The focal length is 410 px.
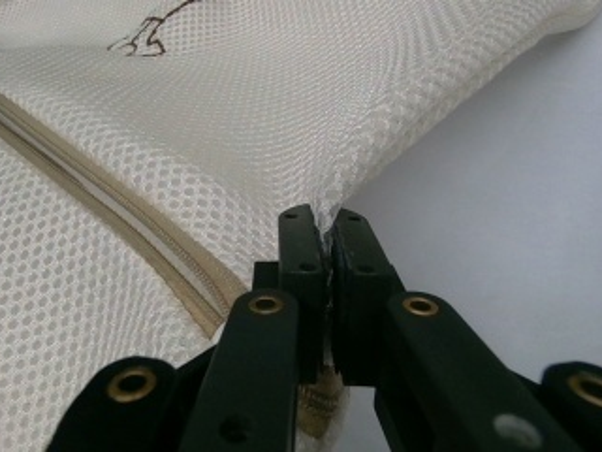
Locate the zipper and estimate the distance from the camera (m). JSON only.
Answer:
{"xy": [74, 177], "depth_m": 0.126}

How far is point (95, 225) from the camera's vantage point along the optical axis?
0.112 metres

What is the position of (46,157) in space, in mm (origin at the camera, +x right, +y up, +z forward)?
(-88, 24, 136)

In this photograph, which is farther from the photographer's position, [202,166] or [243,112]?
[243,112]

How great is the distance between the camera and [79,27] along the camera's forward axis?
0.242 meters

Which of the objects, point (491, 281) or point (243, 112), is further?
point (243, 112)

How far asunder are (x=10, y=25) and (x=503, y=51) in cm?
28.6

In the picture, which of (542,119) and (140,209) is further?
(542,119)

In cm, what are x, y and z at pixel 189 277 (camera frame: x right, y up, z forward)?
(-2.7, -1.2, 9.7)

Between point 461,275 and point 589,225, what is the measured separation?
0.171 feet

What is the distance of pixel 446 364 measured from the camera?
2.23 inches

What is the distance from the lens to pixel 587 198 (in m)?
0.160

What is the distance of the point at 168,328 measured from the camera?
9.2 cm

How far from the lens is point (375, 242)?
3.48 inches

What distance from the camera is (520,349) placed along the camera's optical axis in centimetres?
13.3

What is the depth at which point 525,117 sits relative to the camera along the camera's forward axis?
0.608 feet

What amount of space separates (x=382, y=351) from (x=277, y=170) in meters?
0.081
